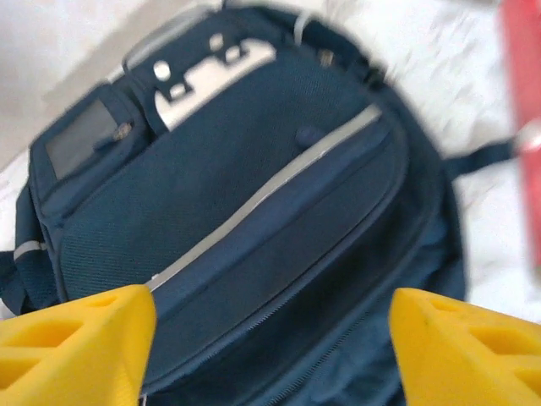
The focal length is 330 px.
> In the direction the gripper is pointing, how far off is the navy strap at (491, 154)?
9.2in
> In the direction the gripper is pointing, how far off is the bag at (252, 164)?
5.3in
> How far left/right must the TCP travel to sit in line with the navy strap at (491, 154)?
right by 8.3in
> sideways move needed to align with the bag?
left by 0.6in
